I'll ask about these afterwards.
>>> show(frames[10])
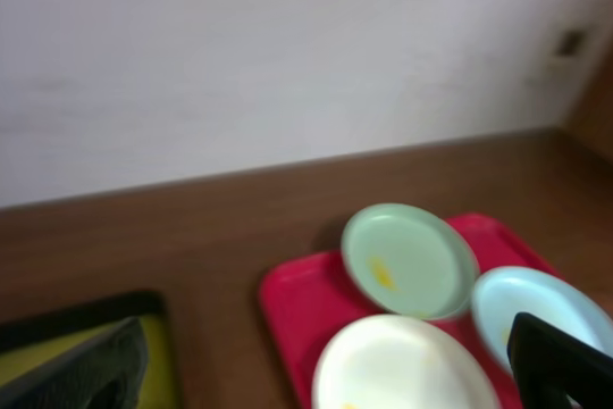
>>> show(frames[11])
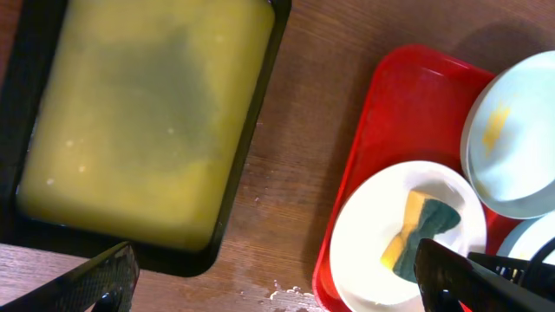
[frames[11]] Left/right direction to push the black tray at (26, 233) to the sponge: right.
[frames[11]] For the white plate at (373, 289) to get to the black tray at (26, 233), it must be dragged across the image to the left.
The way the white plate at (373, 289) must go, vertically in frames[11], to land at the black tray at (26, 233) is up.
